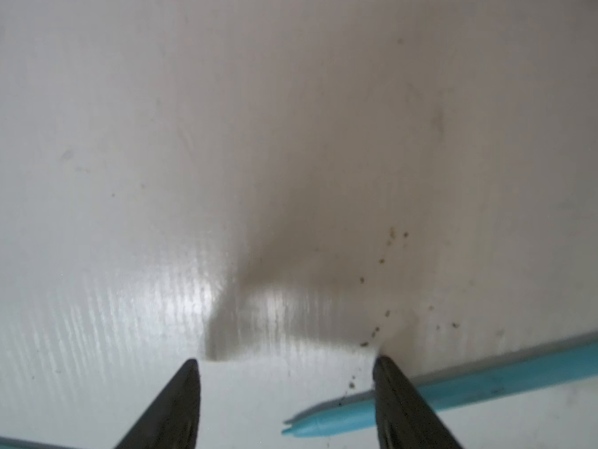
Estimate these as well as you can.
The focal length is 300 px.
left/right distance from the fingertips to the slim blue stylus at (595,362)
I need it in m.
0.090 m right
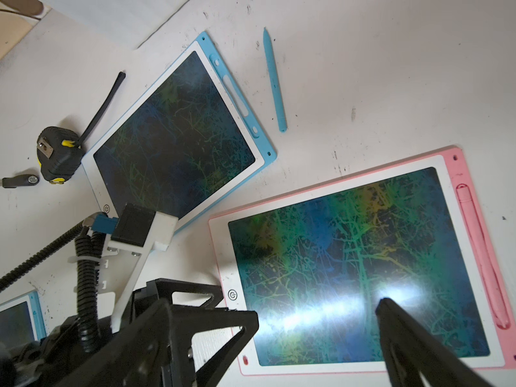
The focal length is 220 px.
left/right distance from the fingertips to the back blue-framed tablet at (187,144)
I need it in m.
0.109 m left
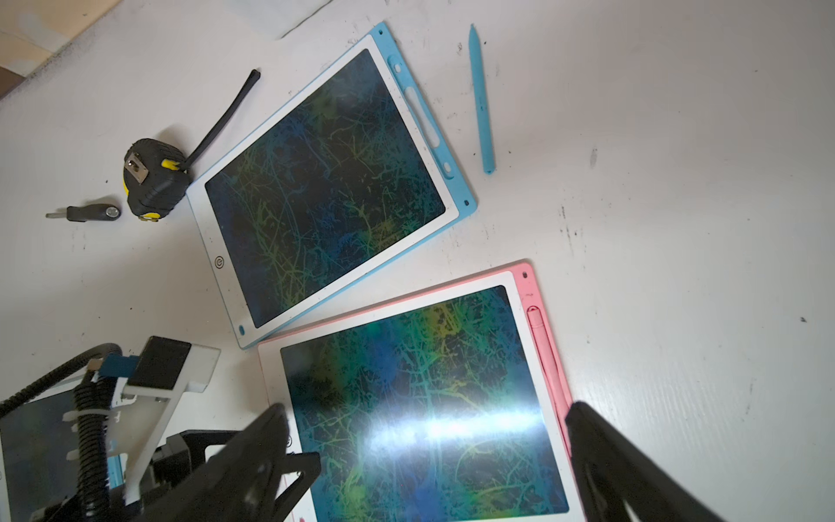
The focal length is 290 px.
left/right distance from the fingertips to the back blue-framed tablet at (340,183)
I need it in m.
0.077 m left
